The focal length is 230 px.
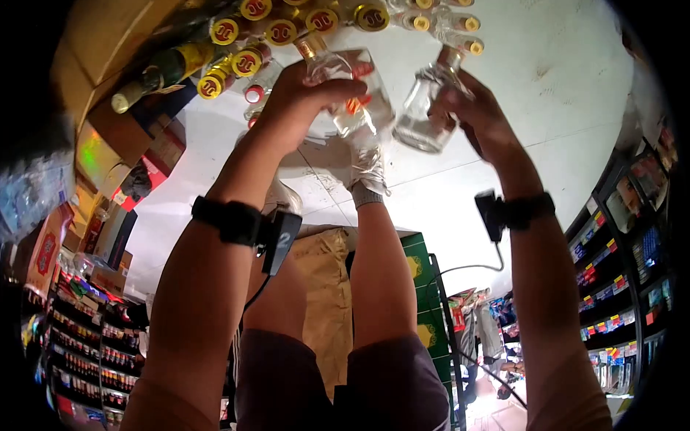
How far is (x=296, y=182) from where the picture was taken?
632 millimetres

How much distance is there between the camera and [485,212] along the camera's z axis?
0.853 ft

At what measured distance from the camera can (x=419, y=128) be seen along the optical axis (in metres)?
0.248

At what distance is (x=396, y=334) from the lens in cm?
31.0

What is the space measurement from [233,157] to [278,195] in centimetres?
37.3

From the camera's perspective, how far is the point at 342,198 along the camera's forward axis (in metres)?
0.709

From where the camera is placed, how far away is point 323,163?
0.590 m

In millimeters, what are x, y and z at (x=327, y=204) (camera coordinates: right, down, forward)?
(-55, -34, 725)

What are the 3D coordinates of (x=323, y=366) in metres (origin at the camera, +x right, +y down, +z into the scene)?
(-0.076, 0.558, 0.693)

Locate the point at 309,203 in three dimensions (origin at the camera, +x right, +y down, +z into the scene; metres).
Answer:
(-0.112, -0.037, 0.709)

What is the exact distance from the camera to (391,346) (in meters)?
0.302

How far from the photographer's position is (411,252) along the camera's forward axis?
2.885 feet

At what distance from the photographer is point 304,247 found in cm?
80.1
